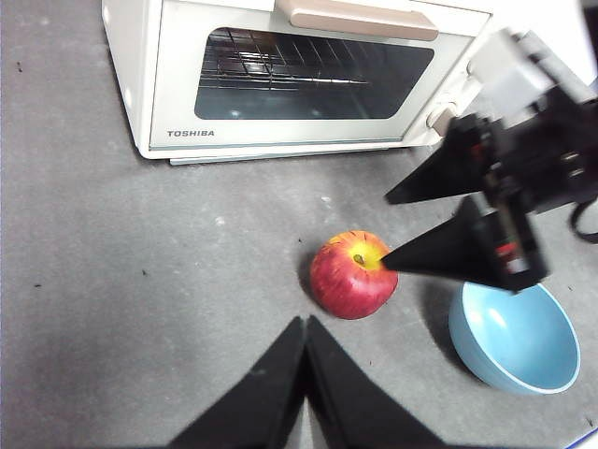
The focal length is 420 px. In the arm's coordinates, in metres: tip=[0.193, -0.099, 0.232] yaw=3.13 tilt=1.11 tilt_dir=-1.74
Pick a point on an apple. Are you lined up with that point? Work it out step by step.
Apple: pixel (353, 275)
Where the gripper would land if lowered vertically: below the picture
Gap right in the picture ≈ 0.085 m
Gap up in the picture ≈ 0.134 m
Picture right, in the arm's axes = (cos(yaw), sin(yaw)) = (cos(3.13), sin(3.13)) = (-1.000, 0.012)
Picture up, in the arm's axes = (-sin(yaw), cos(yaw)) = (-0.012, -1.000)
Move = gap right × picture right + gap up × picture up = 0.085 × (-1.000, 0.012) + 0.134 × (-0.012, -1.000) = (-0.087, -0.133) m
Goal = tip + move = (0.193, -0.099) + (-0.087, -0.133) = (0.106, -0.232) m
Distance to move = √((-0.087)² + (-0.133)²) = 0.159 m
Lined up (within 0.02 m)? 0.159 ≥ 0.02, so no
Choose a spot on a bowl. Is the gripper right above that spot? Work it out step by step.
Bowl: pixel (512, 337)
Where the gripper would land if lowered vertically: below the picture
Gap right in the picture ≈ 0.277 m
Gap up in the picture ≈ 0.138 m
Picture right, in the arm's axes = (cos(yaw), sin(yaw)) = (cos(3.13), sin(3.13)) = (-1.000, 0.012)
Picture up, in the arm's axes = (-sin(yaw), cos(yaw)) = (-0.012, -1.000)
Move = gap right × picture right + gap up × picture up = 0.277 × (-1.000, 0.012) + 0.138 × (-0.012, -1.000) = (-0.279, -0.135) m
Goal = tip + move = (0.193, -0.099) + (-0.279, -0.135) = (-0.086, -0.234) m
Distance to move = √((-0.279)² + (-0.135)²) = 0.310 m
Lined up (within 0.02 m)? 0.310 ≥ 0.02, so no
